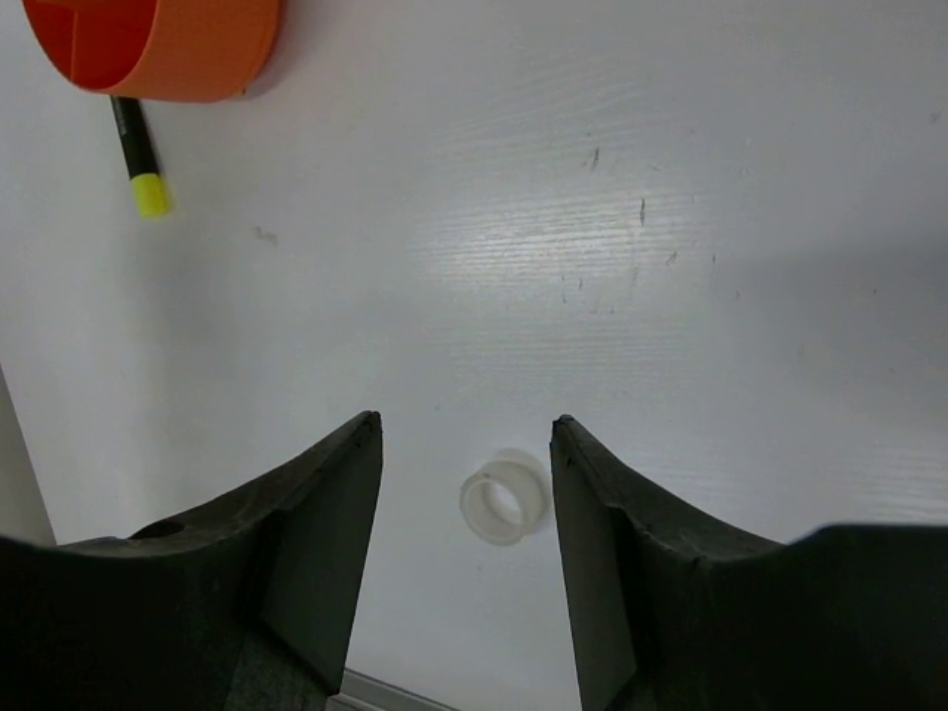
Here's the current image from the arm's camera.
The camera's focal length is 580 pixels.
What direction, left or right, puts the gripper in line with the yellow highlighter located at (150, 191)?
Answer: My answer: left.
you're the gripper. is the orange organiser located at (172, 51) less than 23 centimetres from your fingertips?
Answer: no
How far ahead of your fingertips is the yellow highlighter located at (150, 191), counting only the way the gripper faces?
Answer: About 32.2 centimetres.
